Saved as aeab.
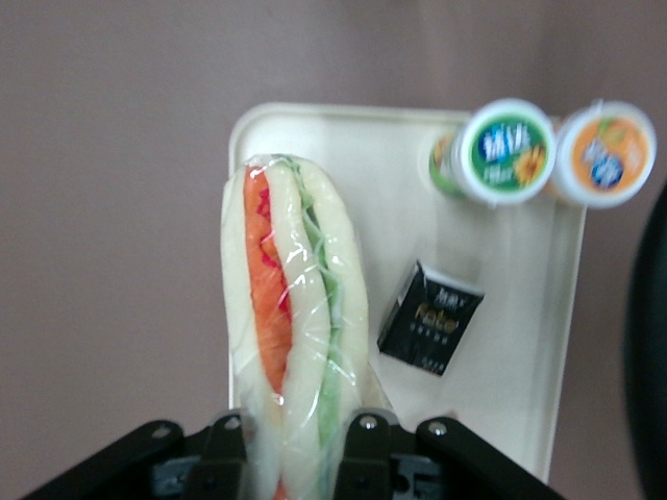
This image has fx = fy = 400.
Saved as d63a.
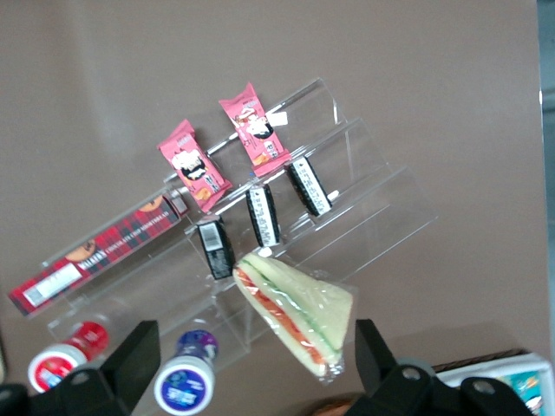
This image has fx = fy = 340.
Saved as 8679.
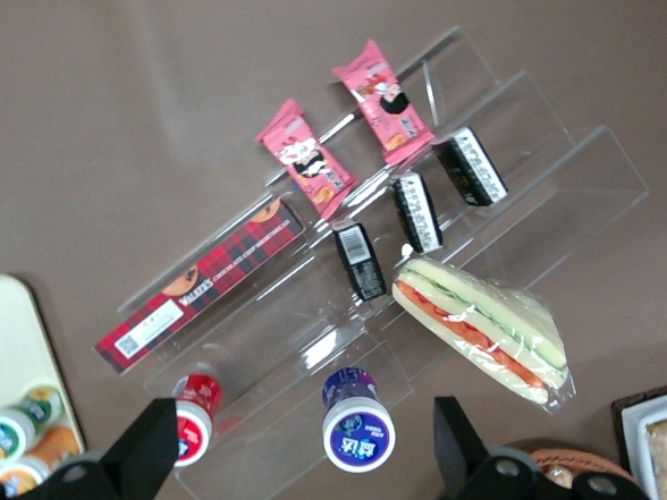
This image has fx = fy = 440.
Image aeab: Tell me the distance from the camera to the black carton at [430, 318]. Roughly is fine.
29 cm, roughly.
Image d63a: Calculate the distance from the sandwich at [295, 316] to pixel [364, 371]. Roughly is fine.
It's about 22 cm.
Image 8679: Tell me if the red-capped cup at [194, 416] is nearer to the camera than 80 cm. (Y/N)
Y
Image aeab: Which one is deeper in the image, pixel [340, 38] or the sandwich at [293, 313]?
Pixel [340, 38], it's more distant.
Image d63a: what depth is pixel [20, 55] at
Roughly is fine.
50 cm, roughly.
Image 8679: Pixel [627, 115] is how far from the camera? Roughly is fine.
Around 54 cm.
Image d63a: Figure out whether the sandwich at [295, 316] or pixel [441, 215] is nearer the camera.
The sandwich at [295, 316] is nearer the lens.
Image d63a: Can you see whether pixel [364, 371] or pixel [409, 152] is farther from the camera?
Pixel [409, 152] is the farther one.
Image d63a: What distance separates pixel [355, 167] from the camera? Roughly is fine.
Looks like 55 cm.
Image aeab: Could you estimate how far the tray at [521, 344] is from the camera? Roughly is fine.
Depth: 33 cm.
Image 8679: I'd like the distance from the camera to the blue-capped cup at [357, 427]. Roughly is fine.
It's about 33 cm away.
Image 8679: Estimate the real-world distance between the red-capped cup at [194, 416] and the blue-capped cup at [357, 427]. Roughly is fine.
Looks like 15 cm.
